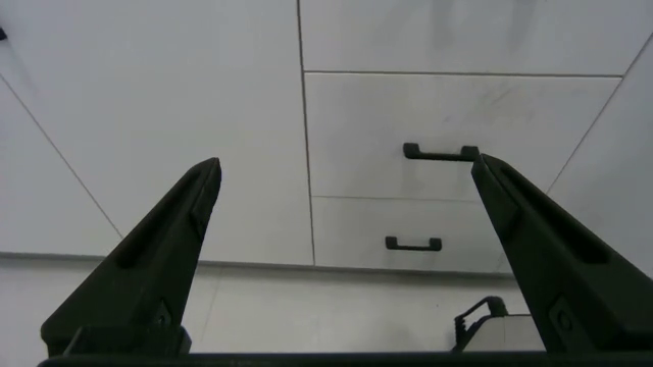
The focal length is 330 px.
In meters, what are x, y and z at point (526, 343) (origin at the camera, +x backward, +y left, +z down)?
(-0.472, -0.292, 0.221)

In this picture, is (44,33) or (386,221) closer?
(44,33)

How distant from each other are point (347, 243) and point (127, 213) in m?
0.388

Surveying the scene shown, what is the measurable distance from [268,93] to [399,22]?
16.9cm

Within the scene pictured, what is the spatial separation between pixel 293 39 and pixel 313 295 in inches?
20.75

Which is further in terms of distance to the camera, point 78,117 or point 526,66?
point 78,117

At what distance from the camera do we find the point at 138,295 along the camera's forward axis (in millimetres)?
71

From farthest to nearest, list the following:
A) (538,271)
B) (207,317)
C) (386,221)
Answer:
(207,317) → (386,221) → (538,271)

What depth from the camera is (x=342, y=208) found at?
0.539 meters

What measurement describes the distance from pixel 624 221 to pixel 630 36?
0.334 m

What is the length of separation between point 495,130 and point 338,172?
0.216 m

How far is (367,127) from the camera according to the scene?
0.435 metres

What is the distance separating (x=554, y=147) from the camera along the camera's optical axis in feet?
1.454

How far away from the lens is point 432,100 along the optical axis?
1.326 feet

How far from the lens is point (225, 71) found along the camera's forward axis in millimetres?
393

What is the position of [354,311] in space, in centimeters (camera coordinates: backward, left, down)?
(-69.1, -6.5, 25.5)

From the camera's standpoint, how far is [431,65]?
37.6cm

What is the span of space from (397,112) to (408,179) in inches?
4.56

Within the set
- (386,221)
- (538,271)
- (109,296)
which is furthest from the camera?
(386,221)

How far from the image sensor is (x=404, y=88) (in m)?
0.396

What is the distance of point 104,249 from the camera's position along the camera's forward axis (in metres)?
0.657

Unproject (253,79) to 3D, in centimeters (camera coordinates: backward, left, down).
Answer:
(-39.7, 8.3, -13.1)

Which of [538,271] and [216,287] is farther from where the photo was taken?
[216,287]
